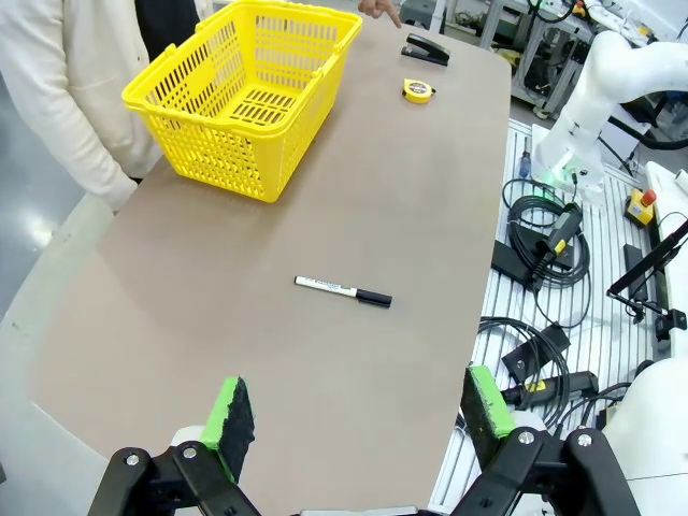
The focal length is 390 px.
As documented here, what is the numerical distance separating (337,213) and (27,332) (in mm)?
1636

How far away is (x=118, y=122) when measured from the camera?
0.580 metres

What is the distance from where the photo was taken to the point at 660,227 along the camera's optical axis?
0.794 meters

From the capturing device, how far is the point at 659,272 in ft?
2.617

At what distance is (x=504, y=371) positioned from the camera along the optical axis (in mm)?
654

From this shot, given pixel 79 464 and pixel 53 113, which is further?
pixel 79 464

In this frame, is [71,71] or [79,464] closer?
[71,71]

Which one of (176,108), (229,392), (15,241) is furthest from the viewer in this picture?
(15,241)

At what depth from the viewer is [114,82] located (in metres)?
0.521

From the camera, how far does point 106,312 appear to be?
488 millimetres

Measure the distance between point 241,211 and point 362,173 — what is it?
0.213 meters

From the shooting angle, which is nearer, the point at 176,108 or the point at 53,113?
the point at 53,113

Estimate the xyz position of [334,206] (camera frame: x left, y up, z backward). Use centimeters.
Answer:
(2.4, 10.9, -60.6)

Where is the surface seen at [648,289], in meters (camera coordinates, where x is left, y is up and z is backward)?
(-0.745, -0.034, -0.767)

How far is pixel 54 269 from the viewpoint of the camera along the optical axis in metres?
1.452

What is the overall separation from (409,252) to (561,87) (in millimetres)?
2347

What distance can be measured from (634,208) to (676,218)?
15.3cm

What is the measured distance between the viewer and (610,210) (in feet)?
2.874

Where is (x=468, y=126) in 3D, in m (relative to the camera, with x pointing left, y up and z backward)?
(-0.244, 0.310, -0.737)

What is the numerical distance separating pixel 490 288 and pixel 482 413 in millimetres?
662

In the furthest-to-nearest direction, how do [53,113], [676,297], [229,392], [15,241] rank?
1. [15,241]
2. [676,297]
3. [53,113]
4. [229,392]

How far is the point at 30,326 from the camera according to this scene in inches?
51.93

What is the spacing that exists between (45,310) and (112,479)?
6.014ft
